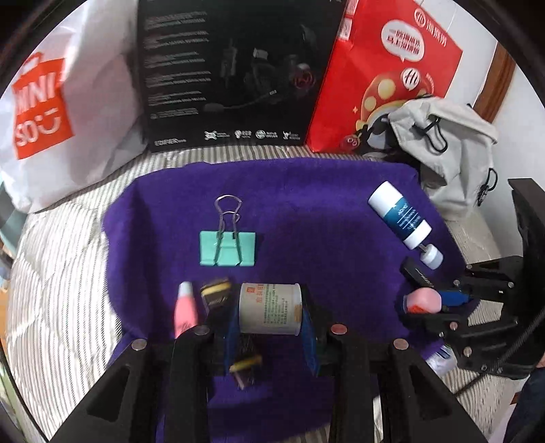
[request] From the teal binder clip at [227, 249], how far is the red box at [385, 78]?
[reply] Estimated: 0.265 m.
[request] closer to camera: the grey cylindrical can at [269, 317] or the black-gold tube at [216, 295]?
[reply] The grey cylindrical can, by the look of it.
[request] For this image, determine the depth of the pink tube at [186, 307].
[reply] The pink tube at [186, 307] sits about 0.129 m away.
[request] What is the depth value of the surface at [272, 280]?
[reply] Depth: 0.161 m.
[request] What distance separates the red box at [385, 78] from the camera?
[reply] I'd estimate 0.170 m.
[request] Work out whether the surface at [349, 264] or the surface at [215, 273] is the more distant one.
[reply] The surface at [349, 264], I'd say.
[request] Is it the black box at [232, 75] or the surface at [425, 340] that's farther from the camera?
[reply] The black box at [232, 75] sits farther back.
